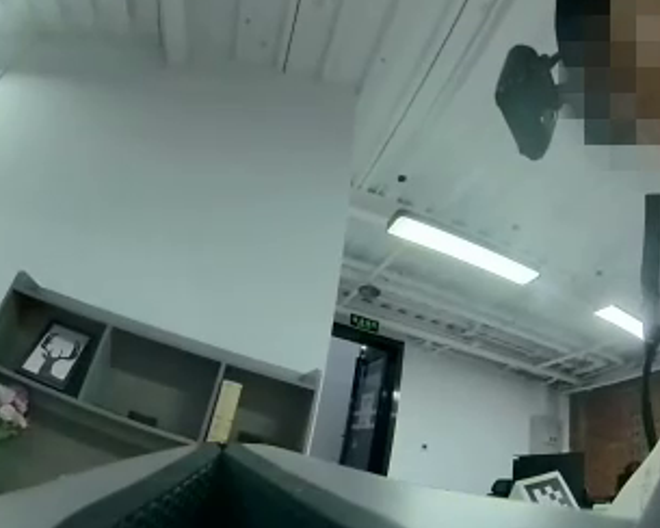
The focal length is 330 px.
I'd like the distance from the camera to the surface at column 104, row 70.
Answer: 1.32 m
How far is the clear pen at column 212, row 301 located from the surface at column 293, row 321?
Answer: no clear pen in view
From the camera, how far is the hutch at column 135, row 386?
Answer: 0.74 m
